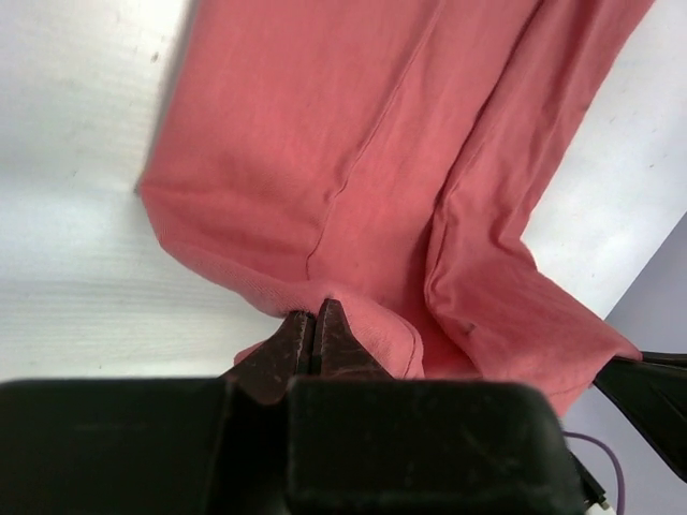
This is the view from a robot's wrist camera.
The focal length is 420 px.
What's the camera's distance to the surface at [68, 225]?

17.5 centimetres

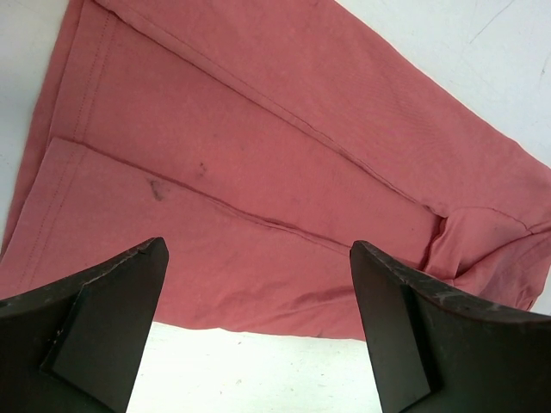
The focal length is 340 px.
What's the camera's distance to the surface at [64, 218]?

23.3 centimetres

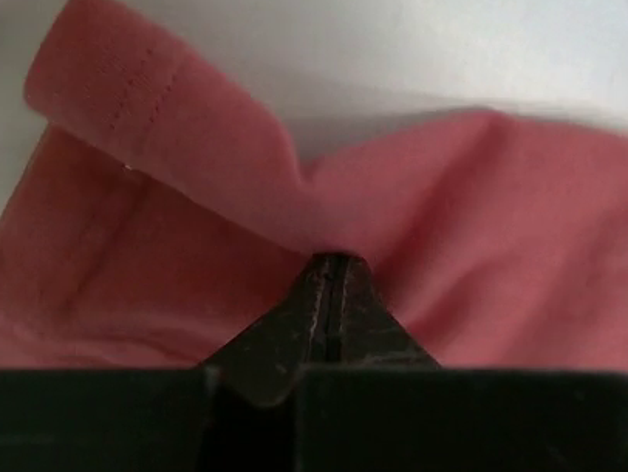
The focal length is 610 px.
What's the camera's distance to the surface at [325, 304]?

11.0 centimetres

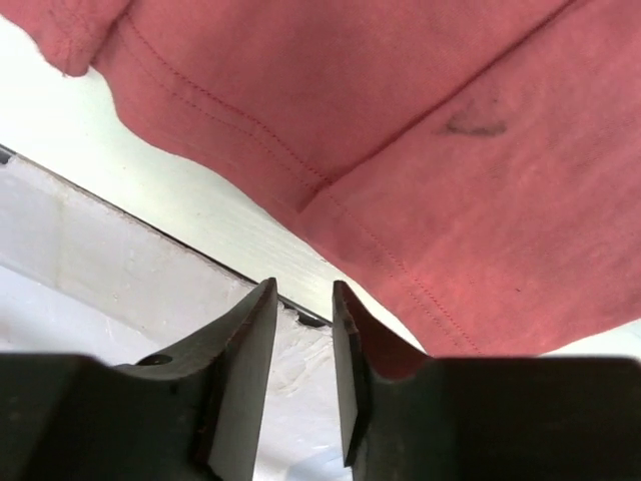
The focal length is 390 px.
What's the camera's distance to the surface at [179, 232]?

18.4 centimetres

